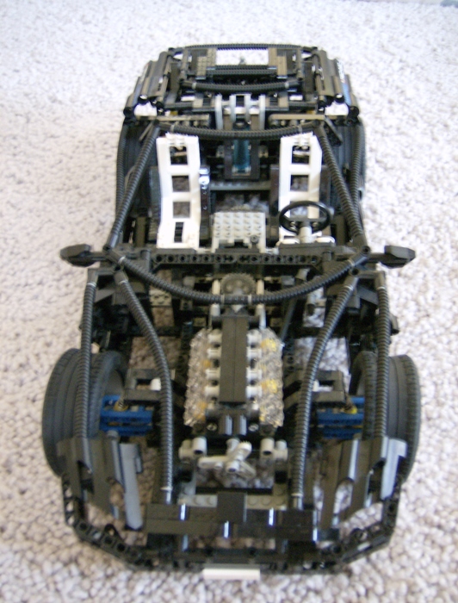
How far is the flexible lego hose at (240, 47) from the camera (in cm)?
60.5
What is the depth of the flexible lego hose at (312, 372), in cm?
37.2
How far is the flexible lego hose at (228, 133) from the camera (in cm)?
45.4
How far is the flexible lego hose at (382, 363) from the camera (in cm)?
38.5
